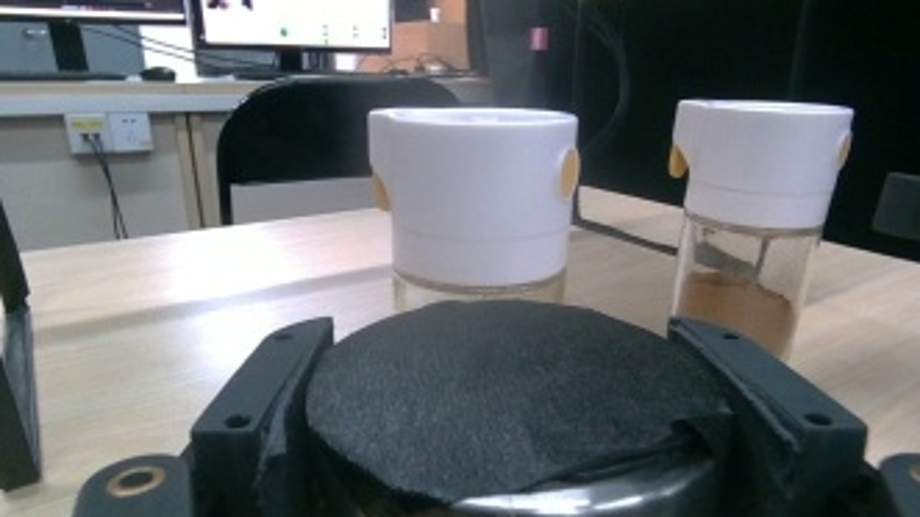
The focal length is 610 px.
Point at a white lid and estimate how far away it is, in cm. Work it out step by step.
Location: (762, 148)
Endpoints: (756, 226), (763, 104)
Size in the image = sqrt((763 - 756)**2 + (226 - 104)**2) = 122 px
True size ~ 4.9 cm
Depth = focal length * true size / size in the image = 610 * 4.9 / 122 = 24.5 cm
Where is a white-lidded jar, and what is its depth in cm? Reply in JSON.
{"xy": [476, 165], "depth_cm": 17.1}
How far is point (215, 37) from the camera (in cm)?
166.9
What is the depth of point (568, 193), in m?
0.19
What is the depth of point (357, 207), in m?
1.66
